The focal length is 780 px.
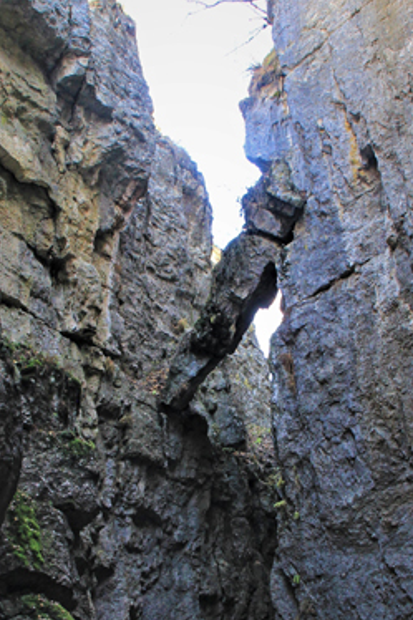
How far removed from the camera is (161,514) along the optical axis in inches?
564

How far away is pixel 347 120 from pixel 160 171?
5902 millimetres

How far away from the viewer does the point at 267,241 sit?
48.8ft

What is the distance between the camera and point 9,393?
19.9 ft

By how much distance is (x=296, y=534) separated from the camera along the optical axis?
12575 millimetres

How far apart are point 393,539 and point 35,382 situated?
18.5ft

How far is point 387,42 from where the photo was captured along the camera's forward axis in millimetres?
14192

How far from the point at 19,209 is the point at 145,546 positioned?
630 centimetres

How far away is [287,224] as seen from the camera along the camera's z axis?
1474 centimetres

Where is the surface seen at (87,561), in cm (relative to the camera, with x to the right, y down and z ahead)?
(-172, 362, 1083)

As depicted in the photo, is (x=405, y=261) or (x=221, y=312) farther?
(x=221, y=312)

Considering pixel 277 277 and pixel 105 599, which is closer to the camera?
pixel 105 599

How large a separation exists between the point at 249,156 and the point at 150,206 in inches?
97.0

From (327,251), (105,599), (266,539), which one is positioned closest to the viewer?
(105,599)

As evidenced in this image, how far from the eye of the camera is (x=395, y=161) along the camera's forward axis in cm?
1310

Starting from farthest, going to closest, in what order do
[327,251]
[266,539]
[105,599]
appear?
[266,539] > [327,251] > [105,599]

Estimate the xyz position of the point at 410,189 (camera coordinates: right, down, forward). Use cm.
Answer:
(321, -186, 1261)

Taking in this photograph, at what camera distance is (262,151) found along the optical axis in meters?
17.2

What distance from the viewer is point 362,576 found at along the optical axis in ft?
37.3

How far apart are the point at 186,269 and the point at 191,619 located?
792cm

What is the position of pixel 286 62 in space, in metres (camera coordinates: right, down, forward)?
(1.57, -4.87, 16.09)

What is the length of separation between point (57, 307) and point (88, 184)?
98.7 inches

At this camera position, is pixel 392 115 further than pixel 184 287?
No
